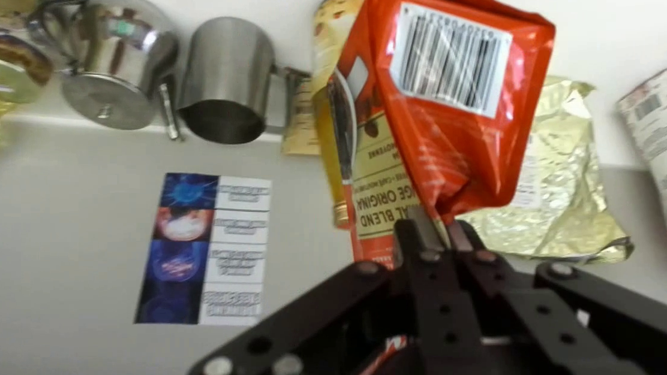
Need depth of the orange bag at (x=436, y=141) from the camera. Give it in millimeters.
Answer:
roughly 152 mm
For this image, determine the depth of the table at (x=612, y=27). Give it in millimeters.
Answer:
roughly 554 mm
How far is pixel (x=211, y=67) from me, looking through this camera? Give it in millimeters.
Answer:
roughly 516 mm
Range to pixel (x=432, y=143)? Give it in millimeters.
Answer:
roughly 152 mm
